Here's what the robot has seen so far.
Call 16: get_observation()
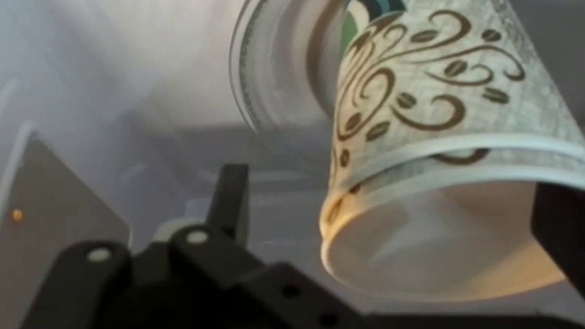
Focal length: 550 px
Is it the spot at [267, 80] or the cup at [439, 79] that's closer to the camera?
cup at [439, 79]
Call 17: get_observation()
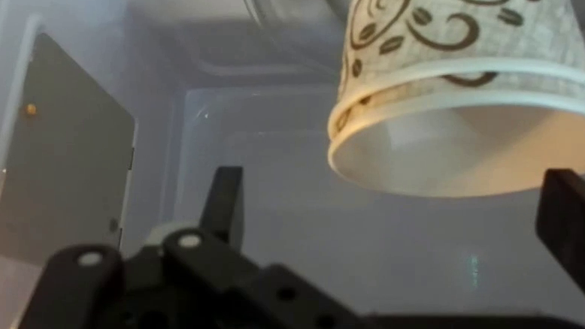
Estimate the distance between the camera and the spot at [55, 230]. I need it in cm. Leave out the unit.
25.2
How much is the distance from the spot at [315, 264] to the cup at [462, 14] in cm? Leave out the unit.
27.2
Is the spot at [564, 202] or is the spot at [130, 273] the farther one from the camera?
spot at [564, 202]
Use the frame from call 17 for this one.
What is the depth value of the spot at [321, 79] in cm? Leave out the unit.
40.6
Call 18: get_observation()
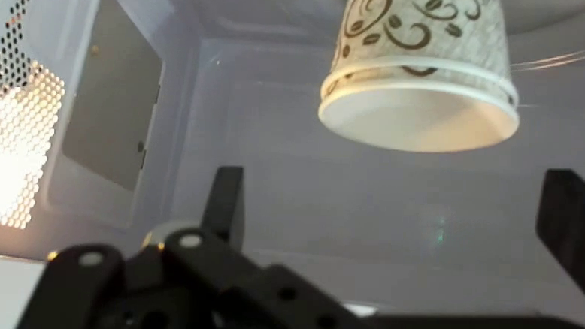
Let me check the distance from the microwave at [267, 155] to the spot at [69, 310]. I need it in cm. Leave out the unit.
38.6
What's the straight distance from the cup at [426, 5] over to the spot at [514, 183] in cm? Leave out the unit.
28.9
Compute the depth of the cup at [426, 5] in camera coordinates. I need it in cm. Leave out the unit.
22.1
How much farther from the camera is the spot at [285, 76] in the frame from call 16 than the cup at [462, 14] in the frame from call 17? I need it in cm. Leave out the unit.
14.1
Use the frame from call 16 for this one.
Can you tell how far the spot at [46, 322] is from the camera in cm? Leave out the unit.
9.1
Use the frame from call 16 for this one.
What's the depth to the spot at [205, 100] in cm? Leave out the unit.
33.0
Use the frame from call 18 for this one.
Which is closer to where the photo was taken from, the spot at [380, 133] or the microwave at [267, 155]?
spot at [380, 133]
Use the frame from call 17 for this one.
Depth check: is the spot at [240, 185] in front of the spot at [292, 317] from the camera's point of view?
Nope.
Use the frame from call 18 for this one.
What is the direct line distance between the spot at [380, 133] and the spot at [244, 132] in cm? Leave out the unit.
23.9
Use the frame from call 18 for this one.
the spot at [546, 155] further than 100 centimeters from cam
Nope.
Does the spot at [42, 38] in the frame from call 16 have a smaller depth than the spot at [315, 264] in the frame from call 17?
Yep.
